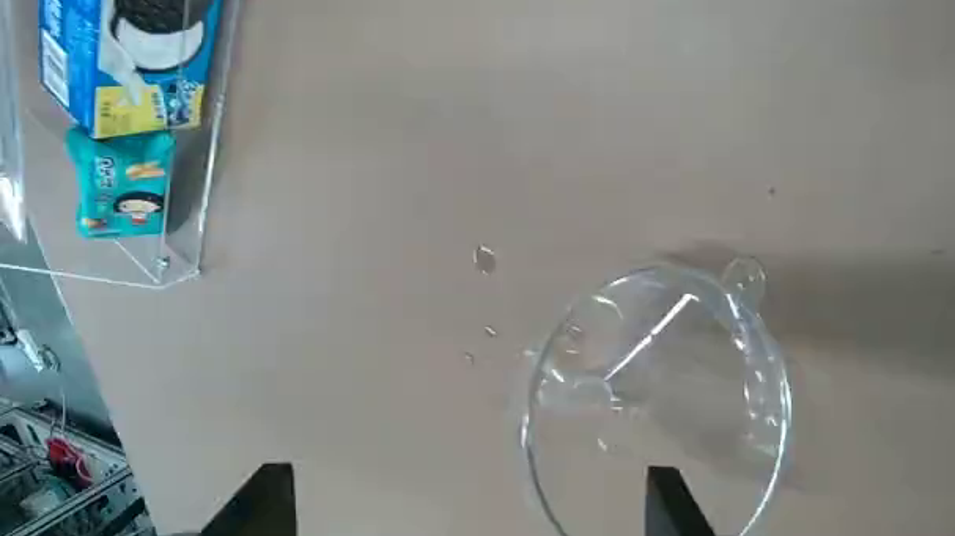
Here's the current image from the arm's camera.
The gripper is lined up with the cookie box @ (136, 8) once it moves 18.1 cm to the left and 16.6 cm up.
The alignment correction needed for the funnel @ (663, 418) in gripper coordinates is 8.0 cm to the right and 3.3 cm down.
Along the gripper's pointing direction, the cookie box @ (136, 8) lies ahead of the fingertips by 16.8 cm.
